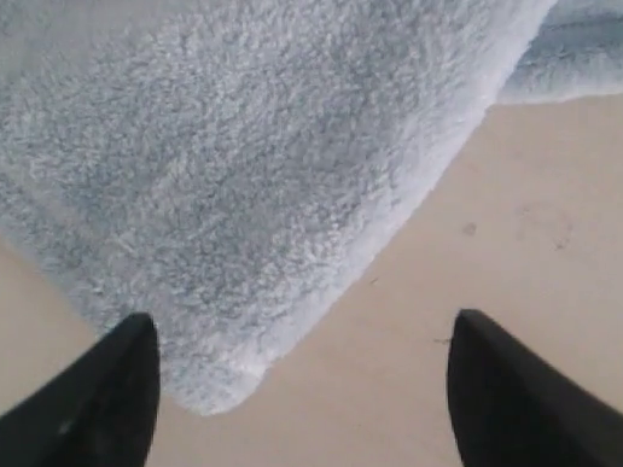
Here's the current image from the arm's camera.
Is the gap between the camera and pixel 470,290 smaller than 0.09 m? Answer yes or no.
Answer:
No
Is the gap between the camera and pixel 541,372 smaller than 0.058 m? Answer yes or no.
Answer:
No
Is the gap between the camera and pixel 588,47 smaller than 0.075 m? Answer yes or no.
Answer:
No
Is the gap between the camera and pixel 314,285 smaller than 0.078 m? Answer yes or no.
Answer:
No
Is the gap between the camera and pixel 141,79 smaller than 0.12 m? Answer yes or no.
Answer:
No
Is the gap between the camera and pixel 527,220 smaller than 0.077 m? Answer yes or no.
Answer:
No
